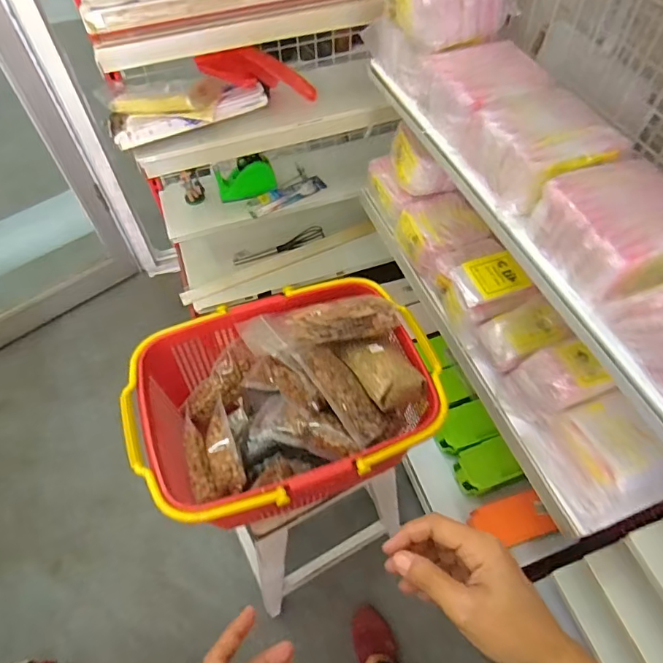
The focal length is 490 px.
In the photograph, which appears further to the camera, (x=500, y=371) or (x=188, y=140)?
(x=188, y=140)

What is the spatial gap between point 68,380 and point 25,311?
354 mm

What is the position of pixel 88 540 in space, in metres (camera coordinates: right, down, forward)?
(-0.659, 0.568, 1.324)

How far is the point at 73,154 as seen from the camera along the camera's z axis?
4.774ft

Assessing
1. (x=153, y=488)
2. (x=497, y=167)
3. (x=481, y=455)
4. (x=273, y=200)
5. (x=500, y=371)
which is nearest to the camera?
(x=153, y=488)

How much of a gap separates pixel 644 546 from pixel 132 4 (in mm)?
1398

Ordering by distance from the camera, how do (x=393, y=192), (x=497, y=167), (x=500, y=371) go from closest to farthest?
(x=497, y=167)
(x=500, y=371)
(x=393, y=192)

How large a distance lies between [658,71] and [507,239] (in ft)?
1.125

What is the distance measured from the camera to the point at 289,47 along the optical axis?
137.1 centimetres

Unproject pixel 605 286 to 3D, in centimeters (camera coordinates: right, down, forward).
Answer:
(33.6, -5.5, 59.7)

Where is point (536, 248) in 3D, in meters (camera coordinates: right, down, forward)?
(0.290, -0.117, 0.691)

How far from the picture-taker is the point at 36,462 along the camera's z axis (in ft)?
4.845

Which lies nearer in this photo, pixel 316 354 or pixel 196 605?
pixel 316 354

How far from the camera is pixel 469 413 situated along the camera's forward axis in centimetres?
131.9

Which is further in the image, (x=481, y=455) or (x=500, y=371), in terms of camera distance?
(x=481, y=455)

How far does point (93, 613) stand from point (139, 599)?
11.4 cm

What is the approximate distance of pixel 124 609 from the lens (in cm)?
124.4

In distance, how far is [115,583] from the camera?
1.275 metres

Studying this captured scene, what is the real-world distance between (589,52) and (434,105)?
0.279m

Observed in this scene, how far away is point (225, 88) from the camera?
3.915 ft

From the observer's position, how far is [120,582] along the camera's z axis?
127.7 cm

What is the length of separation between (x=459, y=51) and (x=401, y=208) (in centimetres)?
34.0

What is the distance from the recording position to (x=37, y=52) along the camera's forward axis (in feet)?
4.009
